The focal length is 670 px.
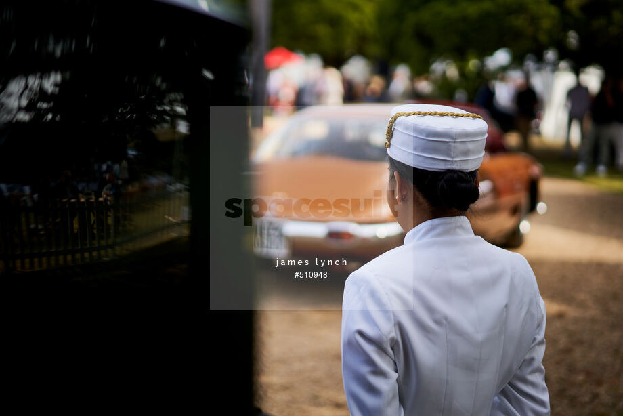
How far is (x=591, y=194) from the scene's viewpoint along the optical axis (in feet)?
39.4

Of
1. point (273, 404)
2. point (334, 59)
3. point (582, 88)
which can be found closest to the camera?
point (273, 404)

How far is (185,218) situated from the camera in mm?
1813

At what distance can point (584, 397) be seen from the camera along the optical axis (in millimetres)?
4359

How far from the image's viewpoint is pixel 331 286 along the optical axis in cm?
600

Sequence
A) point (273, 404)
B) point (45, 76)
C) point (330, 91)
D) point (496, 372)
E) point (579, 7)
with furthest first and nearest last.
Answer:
point (330, 91) > point (579, 7) > point (273, 404) > point (496, 372) > point (45, 76)

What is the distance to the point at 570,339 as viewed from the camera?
5.31m

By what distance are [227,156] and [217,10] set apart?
1.34 ft

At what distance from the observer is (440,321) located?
1532 mm

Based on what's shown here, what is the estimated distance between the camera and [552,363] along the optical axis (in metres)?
4.91

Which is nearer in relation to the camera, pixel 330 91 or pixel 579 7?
pixel 579 7

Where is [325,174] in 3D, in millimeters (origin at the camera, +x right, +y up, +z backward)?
(125, 302, -6027)

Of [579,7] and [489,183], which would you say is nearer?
[489,183]

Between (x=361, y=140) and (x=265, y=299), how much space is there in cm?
189

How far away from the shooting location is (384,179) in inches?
230

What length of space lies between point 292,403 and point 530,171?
5.44 meters

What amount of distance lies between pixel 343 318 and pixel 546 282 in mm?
5808

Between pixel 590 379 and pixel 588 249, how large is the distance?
153 inches

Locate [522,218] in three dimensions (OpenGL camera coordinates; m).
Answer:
(2.63, -0.13, -8.34)

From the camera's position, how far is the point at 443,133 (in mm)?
1517

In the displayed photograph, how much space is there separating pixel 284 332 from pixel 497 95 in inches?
814

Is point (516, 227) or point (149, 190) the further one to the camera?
point (516, 227)

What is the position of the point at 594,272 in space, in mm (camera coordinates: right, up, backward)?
(3043, -687, -7191)
